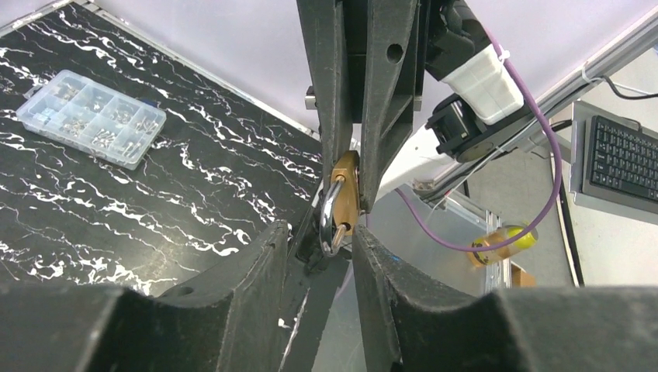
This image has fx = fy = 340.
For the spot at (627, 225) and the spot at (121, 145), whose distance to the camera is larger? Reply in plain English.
Of the pair the spot at (627, 225) and the spot at (121, 145), the one farther out is the spot at (627, 225).

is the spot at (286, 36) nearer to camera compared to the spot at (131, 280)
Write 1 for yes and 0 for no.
0

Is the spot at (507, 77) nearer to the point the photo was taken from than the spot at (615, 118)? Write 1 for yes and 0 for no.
1

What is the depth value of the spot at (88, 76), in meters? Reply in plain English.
From the viewpoint of this photo, the spot at (88, 76) is 0.697 m away.

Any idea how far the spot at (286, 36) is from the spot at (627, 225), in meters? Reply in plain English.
Straight-line distance, the spot at (286, 36) to the spot at (627, 225): 2.643 m.

